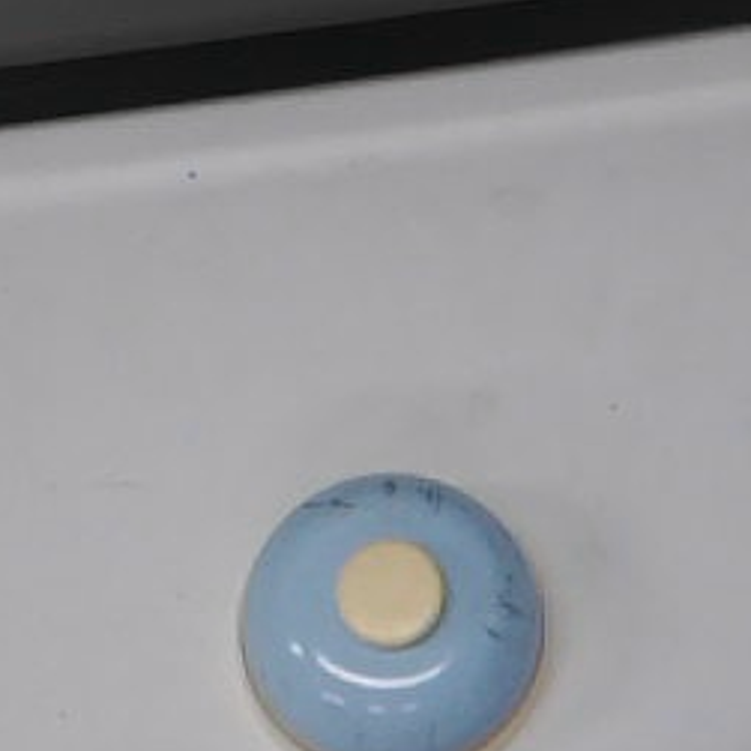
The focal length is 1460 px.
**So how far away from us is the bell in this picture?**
approx. 10.6in

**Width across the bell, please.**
approx. 2.4in

